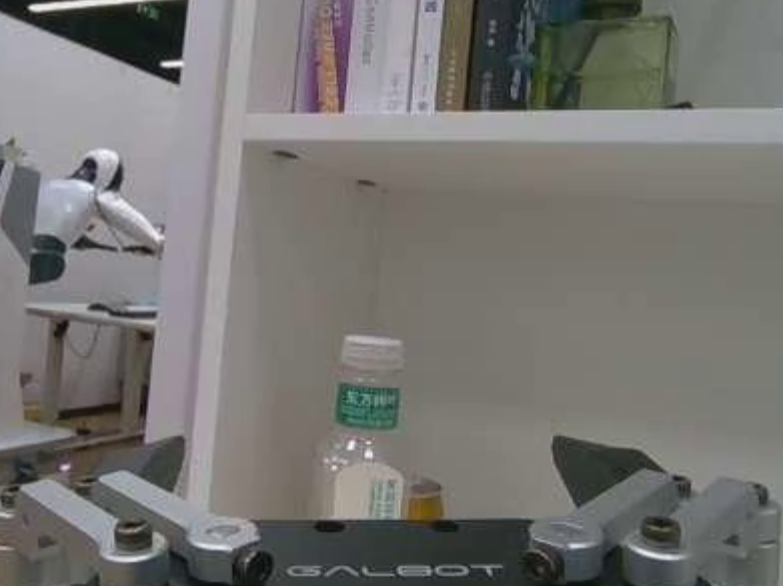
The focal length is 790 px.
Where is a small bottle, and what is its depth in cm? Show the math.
Location: (603, 61)
Edge pixels: (537, 45), (675, 45)
Size in the image = 675 − 537 = 138 px
Actual size ≈ 9.0 cm
Depth = focal length × actual size / size in the image = 790 × 9.0 / 138 = 51.5 cm
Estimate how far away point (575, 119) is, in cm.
43.5
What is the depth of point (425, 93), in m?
0.531
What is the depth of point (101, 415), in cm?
464.6
